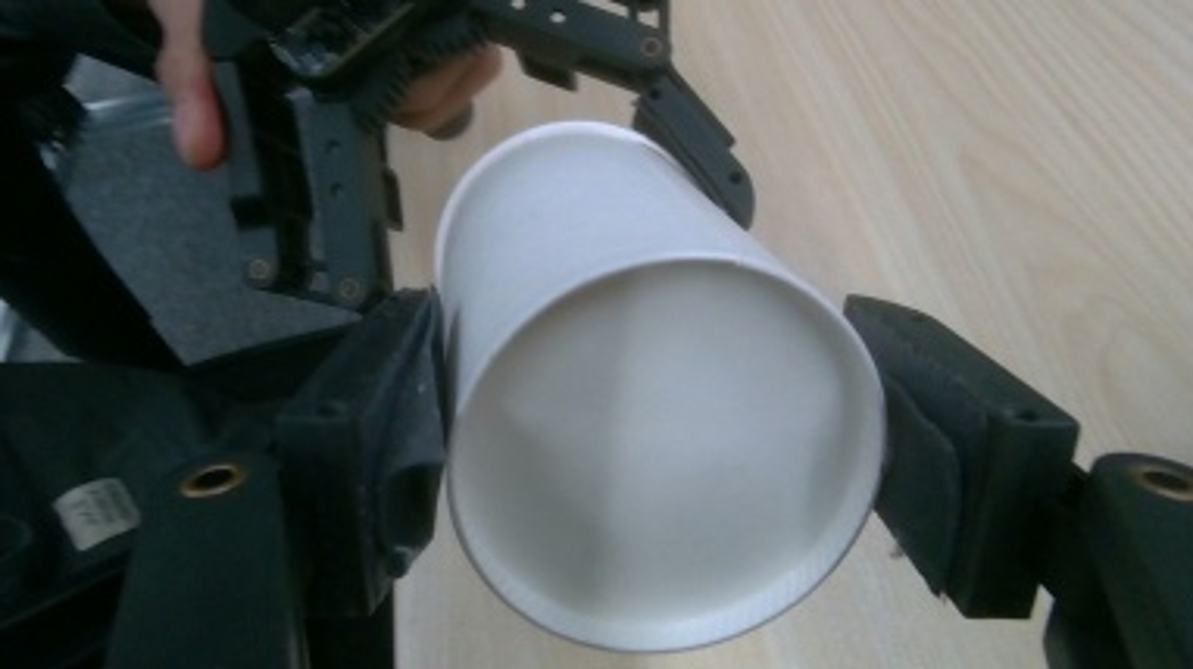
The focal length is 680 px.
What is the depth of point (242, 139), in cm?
16.0
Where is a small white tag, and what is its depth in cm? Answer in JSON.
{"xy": [98, 511], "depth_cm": 32.9}
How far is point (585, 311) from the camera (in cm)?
8.0
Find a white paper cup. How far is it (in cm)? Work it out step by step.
Pixel: (673, 417)
Edges: (453, 393), (874, 375)
Size in pixels = √((874 - 453)² + (393 - 375)²) = 421 px
Physical size ≈ 5.1 cm
Depth = focal length · physical size / size in pixels = 680 · 5.1 / 421 = 8.2 cm
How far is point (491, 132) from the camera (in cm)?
31.1
